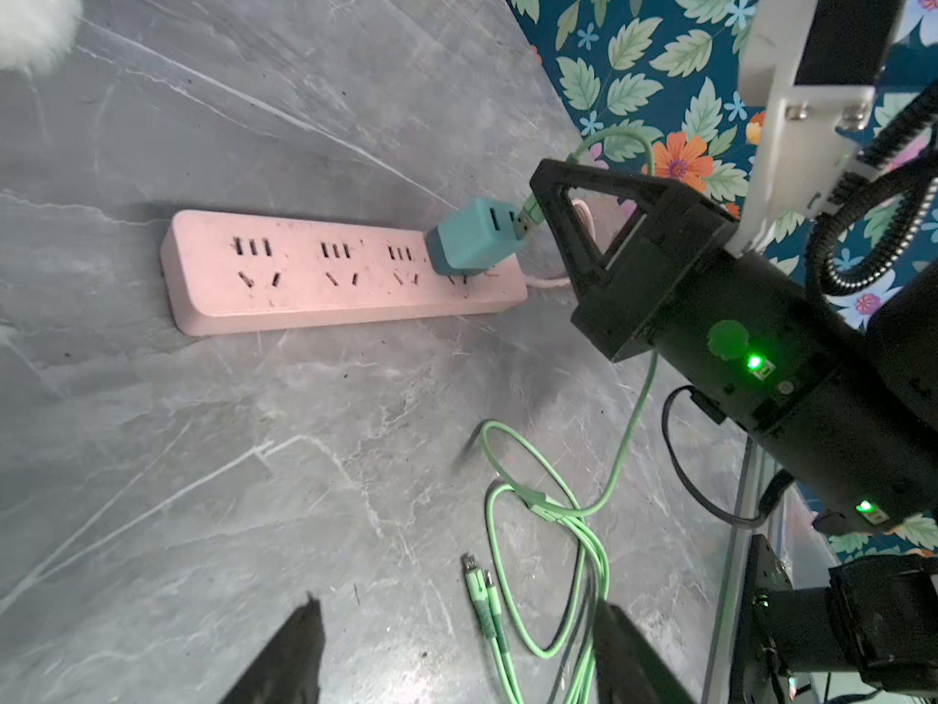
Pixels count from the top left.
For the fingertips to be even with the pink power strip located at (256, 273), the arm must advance 14 cm.
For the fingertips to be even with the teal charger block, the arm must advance 21 cm.
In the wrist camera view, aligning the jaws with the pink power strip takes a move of 9 cm left and 2 cm up.
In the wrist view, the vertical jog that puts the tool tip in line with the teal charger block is 2 cm up.
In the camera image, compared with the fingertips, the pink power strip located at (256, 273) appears higher.
